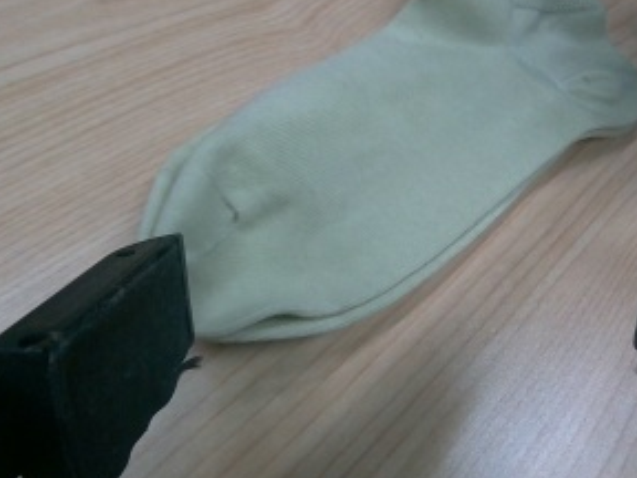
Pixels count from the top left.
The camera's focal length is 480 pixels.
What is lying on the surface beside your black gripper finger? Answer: A pair of socks, one on top of the other
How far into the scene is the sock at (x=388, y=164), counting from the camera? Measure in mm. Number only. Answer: 153
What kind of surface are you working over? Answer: A light wood-grain surface
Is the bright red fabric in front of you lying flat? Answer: It's lying flat, but it's pale green, not red
